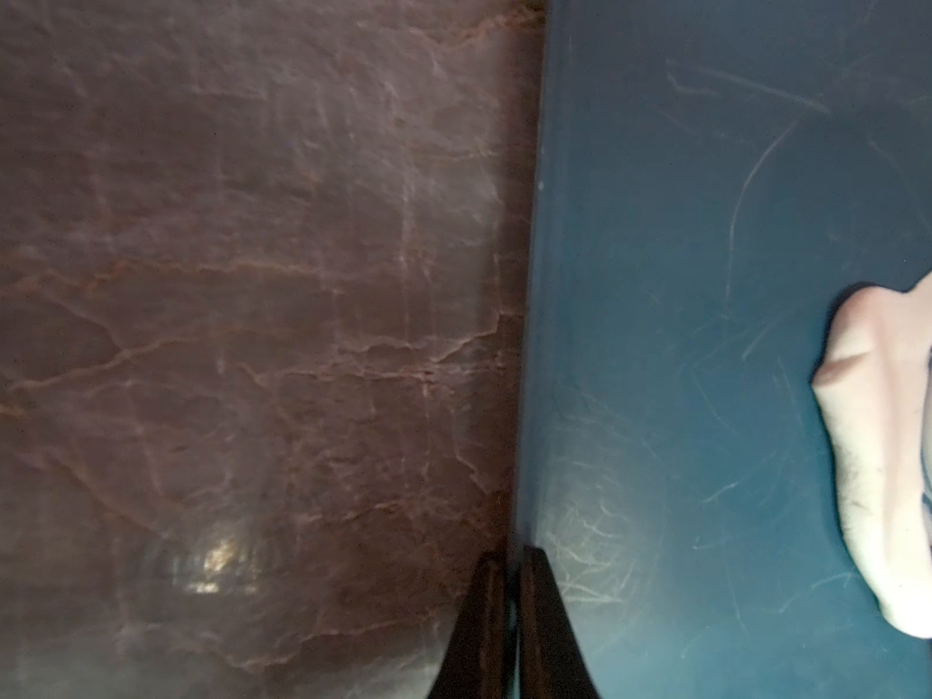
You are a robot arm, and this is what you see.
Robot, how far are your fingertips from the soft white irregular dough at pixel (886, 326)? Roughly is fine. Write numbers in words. Twelve centimetres
